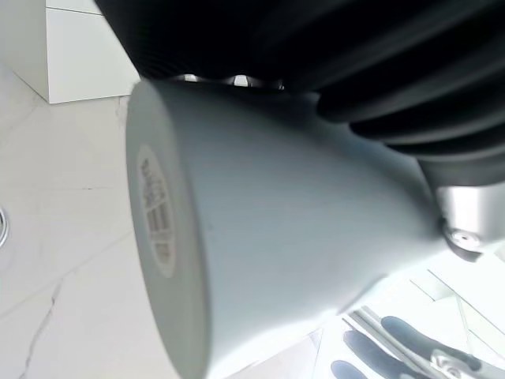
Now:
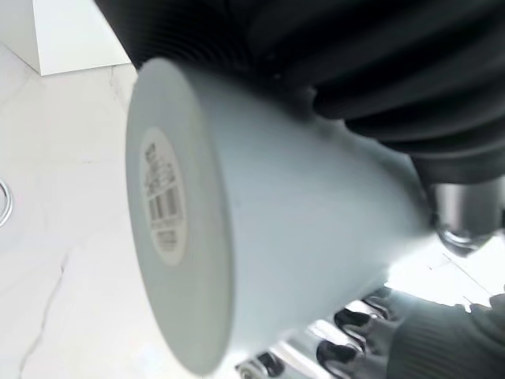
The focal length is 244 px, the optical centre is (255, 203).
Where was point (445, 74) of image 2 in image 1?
on the gripper
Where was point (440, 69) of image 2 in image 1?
on the gripper
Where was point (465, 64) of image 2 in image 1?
on the gripper
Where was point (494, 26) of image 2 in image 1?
on the gripper
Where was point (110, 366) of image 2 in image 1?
out of view
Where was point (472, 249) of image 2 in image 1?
on the gripper
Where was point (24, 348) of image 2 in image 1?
out of view
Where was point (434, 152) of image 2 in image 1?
on the gripper
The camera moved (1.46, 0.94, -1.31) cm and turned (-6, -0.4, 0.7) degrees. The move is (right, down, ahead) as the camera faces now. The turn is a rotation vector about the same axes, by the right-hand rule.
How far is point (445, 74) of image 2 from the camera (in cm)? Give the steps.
In image 1: it moves with the camera, so can't triangulate
Depth: about 4.7 cm
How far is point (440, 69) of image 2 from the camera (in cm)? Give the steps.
In image 1: it moves with the camera, so can't triangulate
Depth: about 4.7 cm
